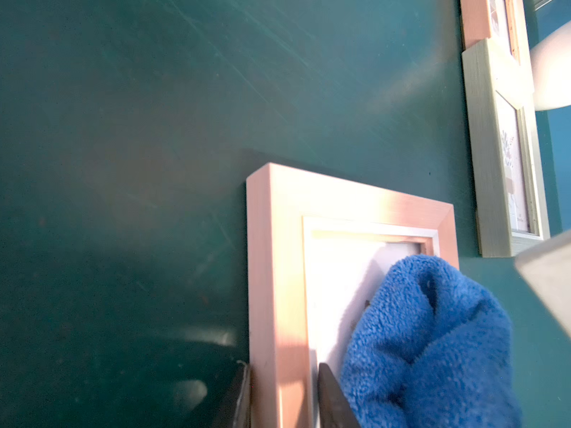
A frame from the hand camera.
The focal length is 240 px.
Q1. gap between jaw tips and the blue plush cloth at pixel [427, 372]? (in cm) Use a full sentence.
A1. The straight-line distance between the gripper tips and the blue plush cloth at pixel [427, 372] is 5.5 cm.

